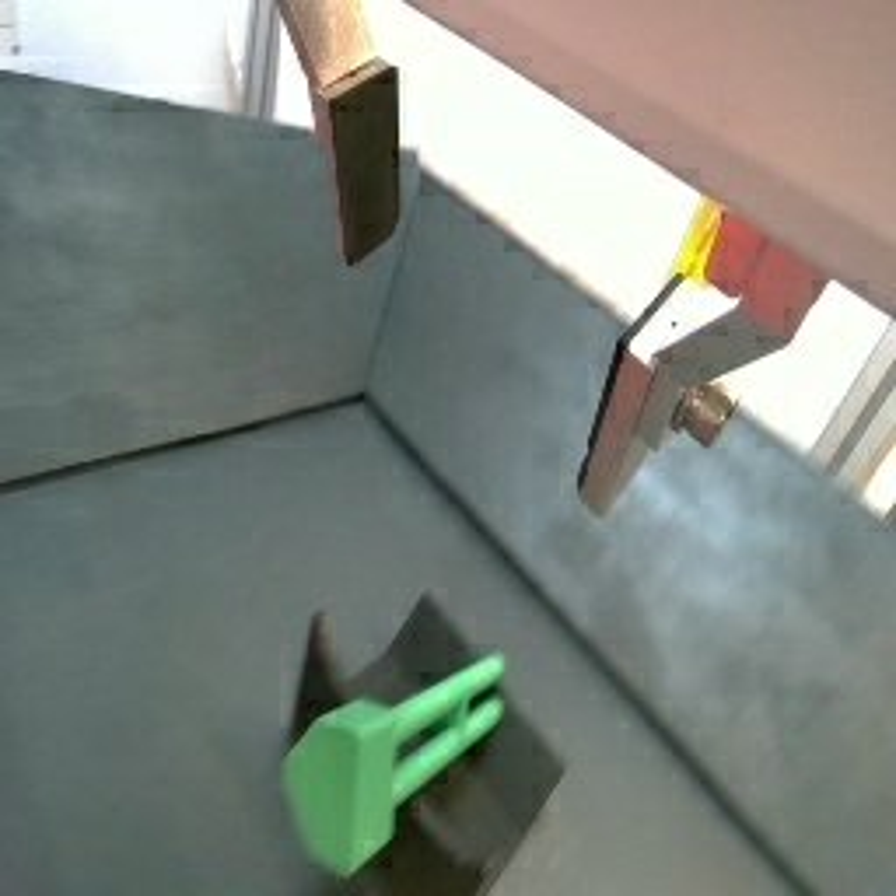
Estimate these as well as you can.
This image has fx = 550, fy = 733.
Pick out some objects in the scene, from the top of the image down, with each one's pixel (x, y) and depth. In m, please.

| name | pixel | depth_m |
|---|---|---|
| black curved holder | [390, 659] | 0.362 |
| green plastic object | [344, 782] | 0.201 |

